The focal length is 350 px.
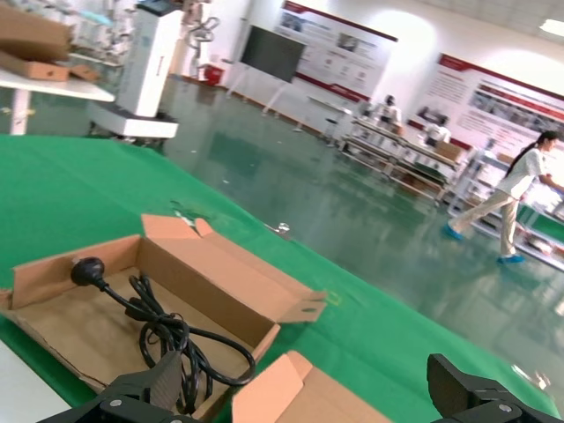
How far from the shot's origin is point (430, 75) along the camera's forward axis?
592.2 cm

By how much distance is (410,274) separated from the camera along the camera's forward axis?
126.36 inches

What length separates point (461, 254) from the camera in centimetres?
435.1

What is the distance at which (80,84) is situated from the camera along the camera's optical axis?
131.0cm

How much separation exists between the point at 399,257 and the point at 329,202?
1110mm

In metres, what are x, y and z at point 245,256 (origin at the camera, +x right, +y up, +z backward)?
(-0.074, -0.081, -0.670)

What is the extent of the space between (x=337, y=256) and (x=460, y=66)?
15.359ft

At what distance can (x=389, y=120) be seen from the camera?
20.082ft

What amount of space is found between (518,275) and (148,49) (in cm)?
494.3

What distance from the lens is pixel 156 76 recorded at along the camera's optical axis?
284.7 centimetres

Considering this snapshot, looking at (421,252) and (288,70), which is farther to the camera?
(288,70)

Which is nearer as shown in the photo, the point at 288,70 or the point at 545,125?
the point at 545,125

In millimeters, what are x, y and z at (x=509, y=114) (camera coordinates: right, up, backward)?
(3697, 1634, -5591)

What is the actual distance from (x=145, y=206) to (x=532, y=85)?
21.817ft

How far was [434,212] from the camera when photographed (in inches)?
221.28

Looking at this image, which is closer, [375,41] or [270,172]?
[270,172]

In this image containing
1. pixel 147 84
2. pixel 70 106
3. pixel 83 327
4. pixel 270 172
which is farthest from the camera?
pixel 270 172

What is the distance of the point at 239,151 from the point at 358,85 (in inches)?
121.35

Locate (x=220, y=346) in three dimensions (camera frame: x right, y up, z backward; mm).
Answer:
(-80, -169, -438)

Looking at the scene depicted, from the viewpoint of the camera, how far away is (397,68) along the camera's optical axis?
20.014 ft

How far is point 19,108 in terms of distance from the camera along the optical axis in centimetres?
114.8

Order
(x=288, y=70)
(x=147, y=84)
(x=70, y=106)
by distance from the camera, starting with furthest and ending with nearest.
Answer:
(x=288, y=70)
(x=70, y=106)
(x=147, y=84)

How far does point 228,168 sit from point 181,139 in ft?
2.384
